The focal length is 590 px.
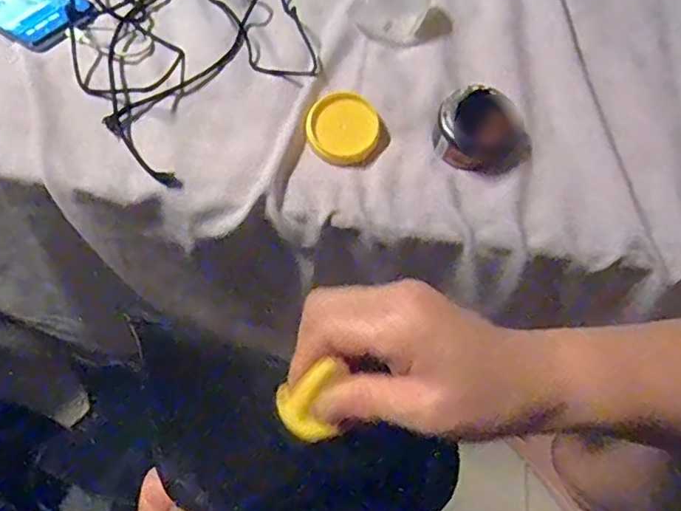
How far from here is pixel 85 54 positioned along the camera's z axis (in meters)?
0.460

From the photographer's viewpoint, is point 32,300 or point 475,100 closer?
point 475,100

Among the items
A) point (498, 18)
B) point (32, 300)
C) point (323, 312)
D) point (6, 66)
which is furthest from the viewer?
point (32, 300)

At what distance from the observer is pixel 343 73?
466mm

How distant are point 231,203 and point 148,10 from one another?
0.196m

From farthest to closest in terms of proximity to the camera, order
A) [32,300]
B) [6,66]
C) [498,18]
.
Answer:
1. [32,300]
2. [498,18]
3. [6,66]

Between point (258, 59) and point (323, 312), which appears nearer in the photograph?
point (323, 312)

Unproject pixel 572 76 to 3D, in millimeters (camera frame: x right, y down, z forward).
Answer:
(185, -144, 479)

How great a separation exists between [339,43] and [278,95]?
0.241 feet

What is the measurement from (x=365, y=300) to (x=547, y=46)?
328 mm

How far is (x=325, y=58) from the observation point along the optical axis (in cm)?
47.1

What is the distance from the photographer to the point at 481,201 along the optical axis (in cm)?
44.5

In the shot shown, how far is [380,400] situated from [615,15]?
1.389 ft

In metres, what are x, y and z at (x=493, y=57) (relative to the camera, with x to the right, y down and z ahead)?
(0.123, -0.160, 0.477)

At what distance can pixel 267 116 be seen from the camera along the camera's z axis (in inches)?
17.72

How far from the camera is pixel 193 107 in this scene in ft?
1.487

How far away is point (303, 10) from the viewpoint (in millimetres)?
500

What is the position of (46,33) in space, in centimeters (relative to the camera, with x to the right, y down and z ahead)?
(-24.6, -18.6, 46.3)

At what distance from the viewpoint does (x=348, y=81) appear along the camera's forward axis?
46.3 cm

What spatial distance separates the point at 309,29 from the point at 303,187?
0.486ft

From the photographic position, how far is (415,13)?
1.606ft

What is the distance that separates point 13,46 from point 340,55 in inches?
10.54

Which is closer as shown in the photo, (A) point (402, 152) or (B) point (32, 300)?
(A) point (402, 152)
